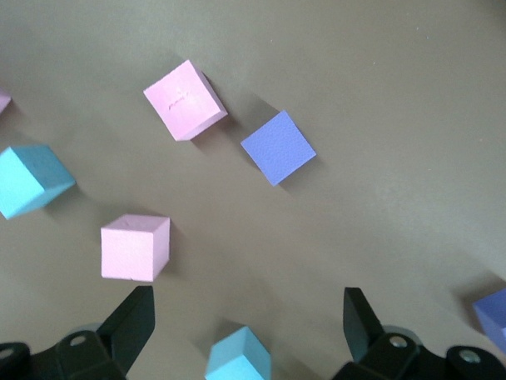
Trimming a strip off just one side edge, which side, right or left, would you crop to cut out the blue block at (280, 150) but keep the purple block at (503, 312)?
Left

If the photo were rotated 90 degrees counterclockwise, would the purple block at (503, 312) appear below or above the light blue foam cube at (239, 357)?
Above

